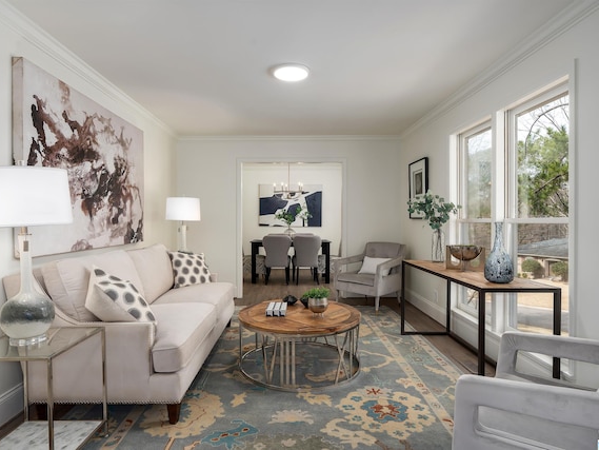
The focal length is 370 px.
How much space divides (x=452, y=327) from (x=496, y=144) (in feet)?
6.07

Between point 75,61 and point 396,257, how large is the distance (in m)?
4.15

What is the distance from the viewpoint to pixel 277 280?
711cm

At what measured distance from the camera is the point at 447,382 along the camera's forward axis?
2.68 meters

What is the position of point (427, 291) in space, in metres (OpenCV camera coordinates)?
(1.56, 0.81, 4.59)

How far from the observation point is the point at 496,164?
308 centimetres

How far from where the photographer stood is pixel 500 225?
272cm

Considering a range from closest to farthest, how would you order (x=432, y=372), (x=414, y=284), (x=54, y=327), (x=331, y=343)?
1. (x=54, y=327)
2. (x=432, y=372)
3. (x=331, y=343)
4. (x=414, y=284)

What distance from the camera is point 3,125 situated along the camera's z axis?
207 centimetres

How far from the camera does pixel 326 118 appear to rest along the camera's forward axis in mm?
4443

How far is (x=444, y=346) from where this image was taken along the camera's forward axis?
136 inches

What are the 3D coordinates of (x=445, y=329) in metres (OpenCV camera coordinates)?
(1.52, 1.09, 3.94)

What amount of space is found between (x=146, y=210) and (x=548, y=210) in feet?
12.5

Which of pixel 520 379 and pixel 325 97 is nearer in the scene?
pixel 520 379

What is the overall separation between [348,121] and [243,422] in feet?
11.7

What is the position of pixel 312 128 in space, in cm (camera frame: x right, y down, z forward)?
(16, -127, 490)

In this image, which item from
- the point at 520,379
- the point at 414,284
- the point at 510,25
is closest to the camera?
the point at 520,379

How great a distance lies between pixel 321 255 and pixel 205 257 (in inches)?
103

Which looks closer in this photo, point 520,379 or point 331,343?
point 520,379

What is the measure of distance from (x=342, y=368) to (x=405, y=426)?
32.9 inches

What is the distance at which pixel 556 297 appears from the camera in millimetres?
2274

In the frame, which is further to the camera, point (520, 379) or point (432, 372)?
point (432, 372)

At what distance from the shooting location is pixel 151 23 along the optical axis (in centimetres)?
226
